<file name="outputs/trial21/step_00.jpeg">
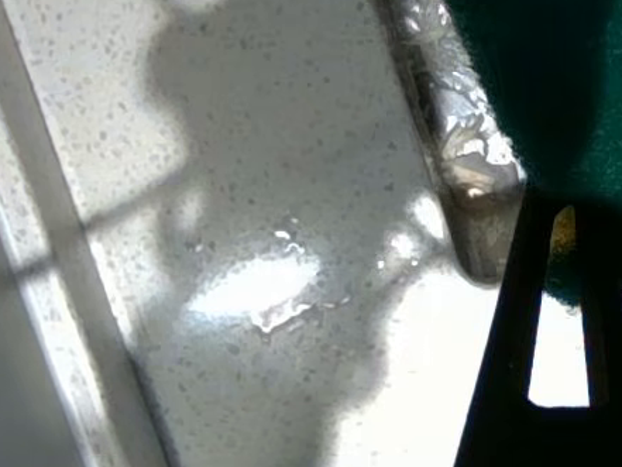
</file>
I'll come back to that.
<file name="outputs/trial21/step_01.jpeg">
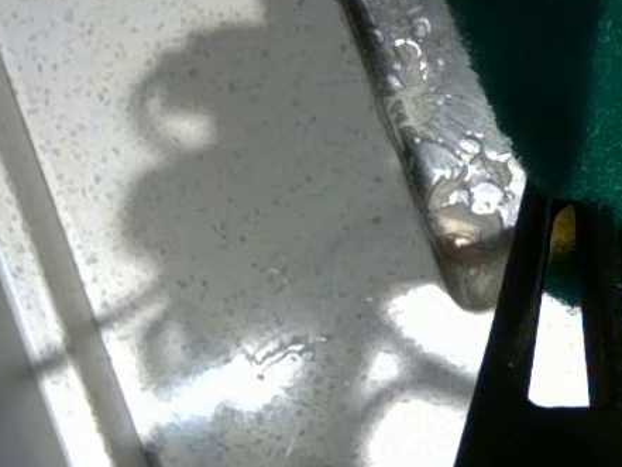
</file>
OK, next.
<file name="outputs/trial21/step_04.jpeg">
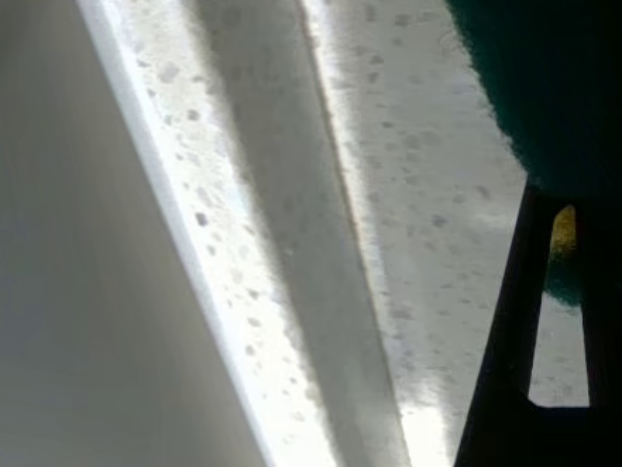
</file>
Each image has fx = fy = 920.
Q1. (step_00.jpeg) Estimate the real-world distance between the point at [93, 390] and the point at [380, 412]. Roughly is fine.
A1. ~12 cm

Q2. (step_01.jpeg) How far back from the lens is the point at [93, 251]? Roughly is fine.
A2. ~45 cm

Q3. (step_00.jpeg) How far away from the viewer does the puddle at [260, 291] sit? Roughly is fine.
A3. ~44 cm

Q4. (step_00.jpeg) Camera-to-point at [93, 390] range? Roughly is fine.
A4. ~41 cm

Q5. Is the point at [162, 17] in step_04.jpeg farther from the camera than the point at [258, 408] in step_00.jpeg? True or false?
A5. false

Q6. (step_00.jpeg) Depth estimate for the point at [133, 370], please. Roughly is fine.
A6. ~45 cm

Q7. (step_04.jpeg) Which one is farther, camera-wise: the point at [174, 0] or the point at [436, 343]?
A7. the point at [436, 343]

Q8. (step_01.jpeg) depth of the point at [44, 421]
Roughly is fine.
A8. ~41 cm

